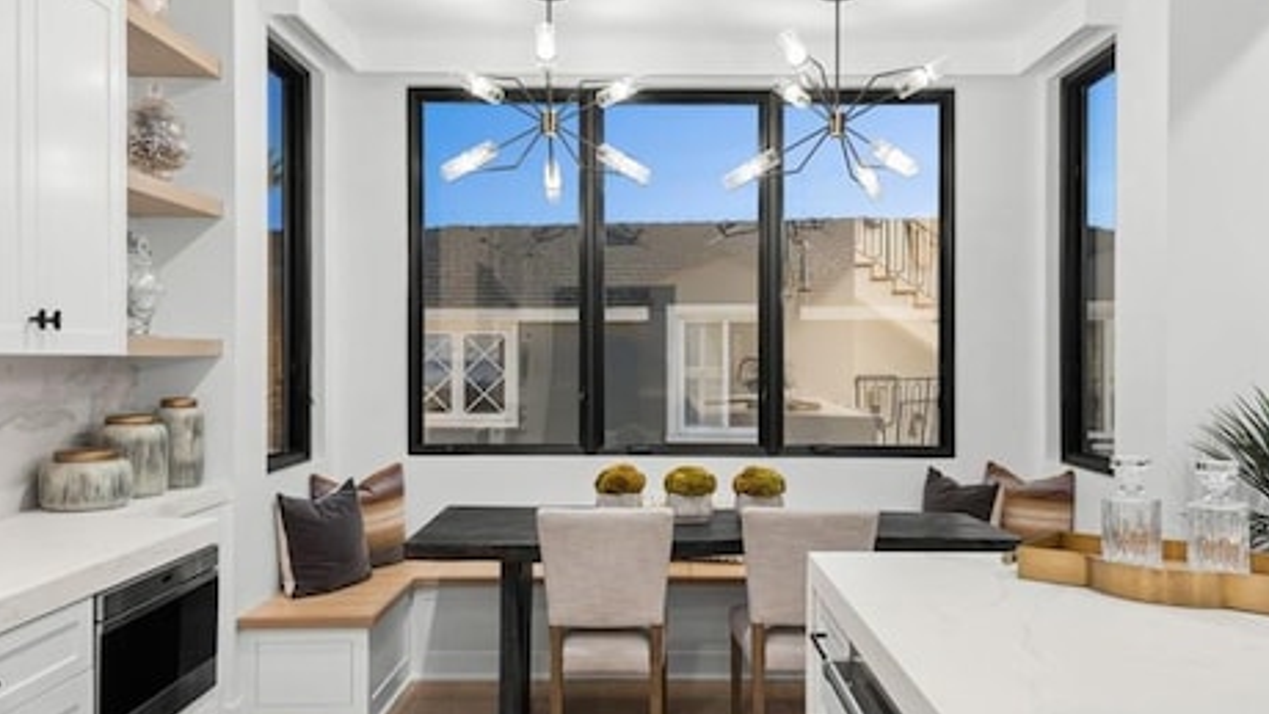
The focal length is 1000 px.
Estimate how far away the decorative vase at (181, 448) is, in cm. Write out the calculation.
Edge pixels: (178, 396), (192, 488)
Actual size ≈ 29.8 cm
Size in the image = √((192 - 178)² + (488 - 396)²) = 93 px
Distance = focal length · actual size / size in the image = 1000 · 29.8 / 93 = 320.4 cm
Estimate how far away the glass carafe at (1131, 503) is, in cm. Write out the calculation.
Edge pixels: (1133, 455), (1132, 564)
Actual size ≈ 17.9 cm
Size in the image = √((1133 - 1132)² + (564 - 455)²) = 109 px
Distance = focal length · actual size / size in the image = 1000 · 17.9 / 109 = 164.2 cm
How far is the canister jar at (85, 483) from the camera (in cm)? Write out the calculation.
Edge pixels: (37, 479), (132, 479)
Actual size ≈ 25.9 cm
Size in the image = 132 - 37 = 95 px
Distance = focal length · actual size / size in the image = 1000 · 25.9 / 95 = 272.6 cm
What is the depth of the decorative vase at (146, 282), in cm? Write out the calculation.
Edge pixels: (144, 236), (144, 335)
Actual size ≈ 29.9 cm
Size in the image = 335 - 236 = 99 px
Distance = focal length · actual size / size in the image = 1000 · 29.9 / 99 = 302.0 cm
